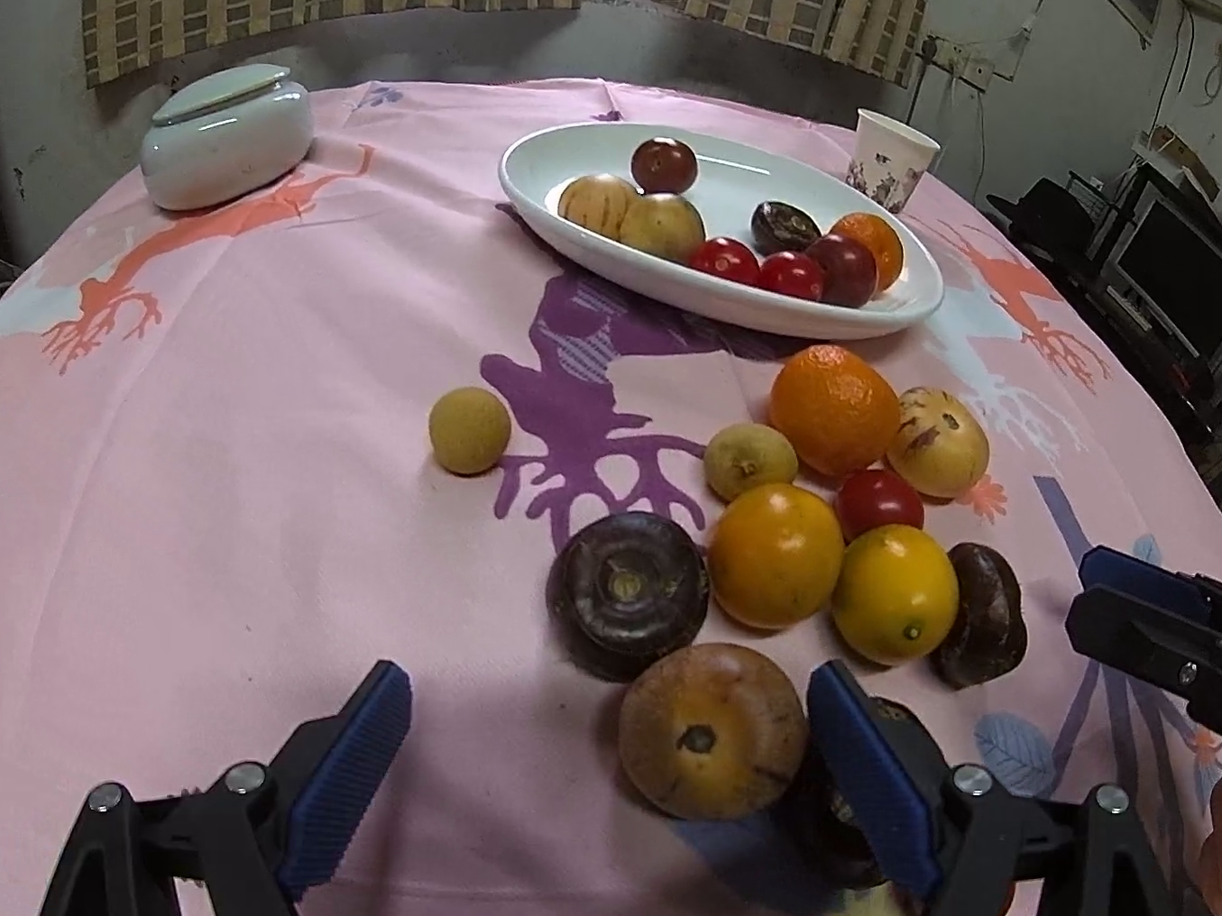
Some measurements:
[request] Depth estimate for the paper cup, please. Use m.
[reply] 0.317 m.
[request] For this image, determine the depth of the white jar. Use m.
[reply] 0.233 m.
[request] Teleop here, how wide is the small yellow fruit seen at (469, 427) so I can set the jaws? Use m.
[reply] 0.025 m.
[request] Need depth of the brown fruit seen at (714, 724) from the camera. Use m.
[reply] 0.103 m.
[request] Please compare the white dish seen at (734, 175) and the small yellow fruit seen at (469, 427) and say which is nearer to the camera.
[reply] The small yellow fruit.
